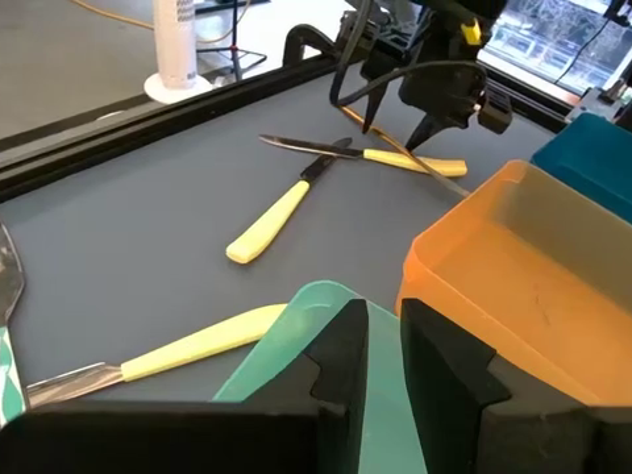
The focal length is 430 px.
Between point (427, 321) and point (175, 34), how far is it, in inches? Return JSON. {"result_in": 80.0}
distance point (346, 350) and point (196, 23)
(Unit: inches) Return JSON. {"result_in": 116.0}
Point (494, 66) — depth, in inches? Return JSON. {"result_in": 25.5}
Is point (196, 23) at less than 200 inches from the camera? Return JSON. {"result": true}
